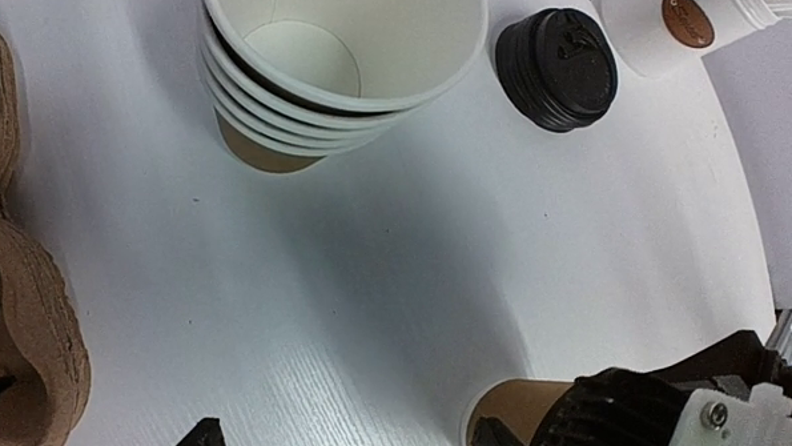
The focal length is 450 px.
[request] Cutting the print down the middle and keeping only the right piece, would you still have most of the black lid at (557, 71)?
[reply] yes
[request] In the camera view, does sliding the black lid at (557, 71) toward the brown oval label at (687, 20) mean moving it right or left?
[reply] right
